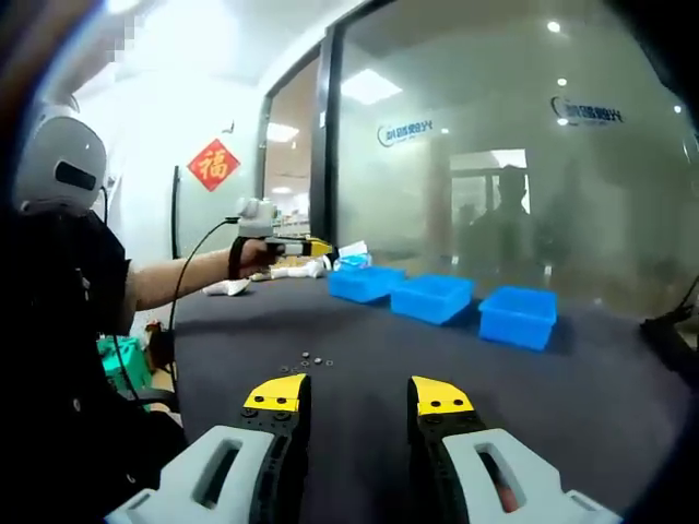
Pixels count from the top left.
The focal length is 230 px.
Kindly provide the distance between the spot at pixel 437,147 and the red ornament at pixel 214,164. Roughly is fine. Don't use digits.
One hundred sixty-five centimetres

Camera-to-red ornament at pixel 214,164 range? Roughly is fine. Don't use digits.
One hundred forty-two centimetres

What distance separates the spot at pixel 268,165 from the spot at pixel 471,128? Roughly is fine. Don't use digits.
One hundred sixty-five centimetres

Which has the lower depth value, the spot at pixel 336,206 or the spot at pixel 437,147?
The spot at pixel 437,147

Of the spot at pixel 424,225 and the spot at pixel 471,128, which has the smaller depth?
The spot at pixel 471,128

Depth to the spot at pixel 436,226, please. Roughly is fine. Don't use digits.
Seventy centimetres

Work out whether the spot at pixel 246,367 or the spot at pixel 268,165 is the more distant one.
The spot at pixel 268,165

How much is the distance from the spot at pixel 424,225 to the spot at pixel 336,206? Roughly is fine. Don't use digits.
Forty-six centimetres

